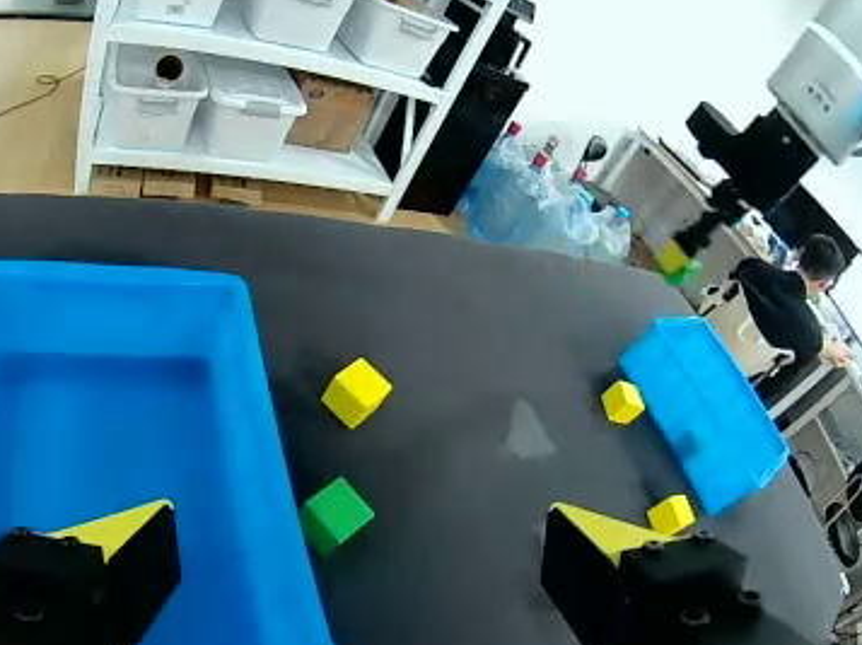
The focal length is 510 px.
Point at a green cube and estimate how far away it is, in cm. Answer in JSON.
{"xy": [332, 513], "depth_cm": 26.8}
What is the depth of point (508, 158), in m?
1.893
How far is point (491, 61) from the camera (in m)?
1.680
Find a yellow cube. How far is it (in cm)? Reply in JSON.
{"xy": [360, 387], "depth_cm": 33.0}
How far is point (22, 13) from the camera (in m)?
1.963
